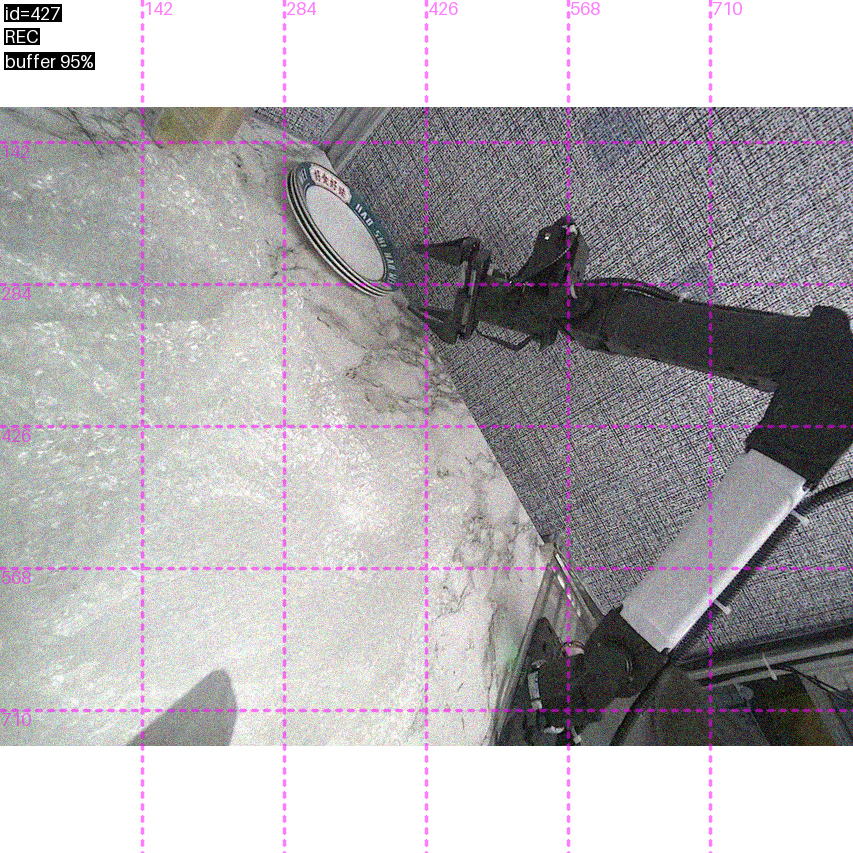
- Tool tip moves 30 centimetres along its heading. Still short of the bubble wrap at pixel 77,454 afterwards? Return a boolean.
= false
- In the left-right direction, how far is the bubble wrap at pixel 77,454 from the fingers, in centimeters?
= left by 19.6
